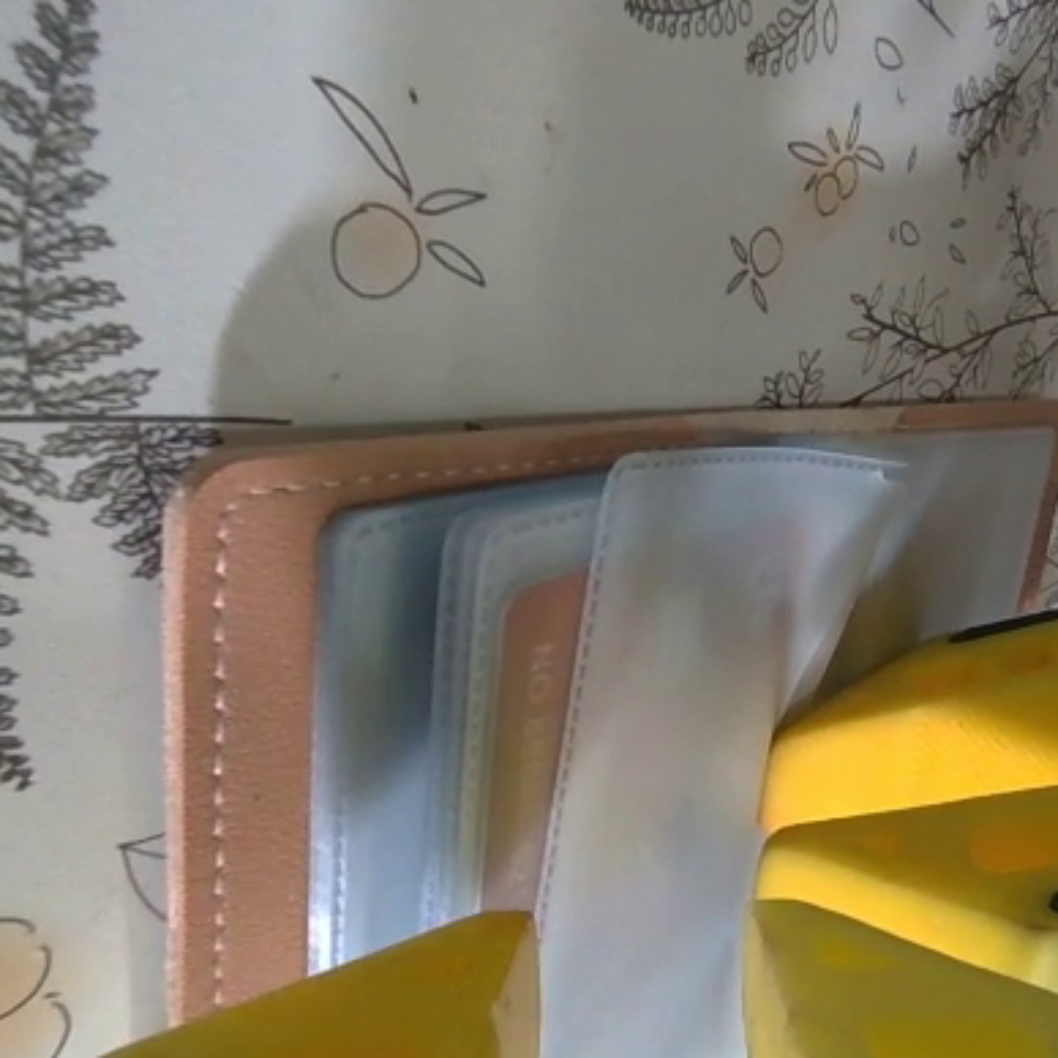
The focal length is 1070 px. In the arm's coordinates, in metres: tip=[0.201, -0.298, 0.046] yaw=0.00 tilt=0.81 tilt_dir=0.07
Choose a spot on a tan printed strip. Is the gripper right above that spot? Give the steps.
Tan printed strip: at (535, 732)
Spot straight below the gripper: (473, 842)
Offset right in the image ≈ 0.008 m
Offset up in the image ≈ 0.010 m
Image right, in the arm's axes = (cos(yaw), sin(yaw)) = (cos(0.00), sin(0.00)) = (1.000, 0.000)
Image up, in the arm's axes = (-sin(yaw), cos(yaw)) = (0.000, 1.000)
Move = offset right × image right + offset up × image up = 0.008 × (1.000, 0.000) + 0.010 × (0.000, 1.000) = (0.008, 0.010) m
Target = tip + move = (0.201, -0.298) + (0.008, 0.010) = (0.209, -0.288) m
Distance to move = √(0.008² + 0.010²) = 0.013 m
Lined up (within 0.02 m)? 0.013 < 0.02, so yes
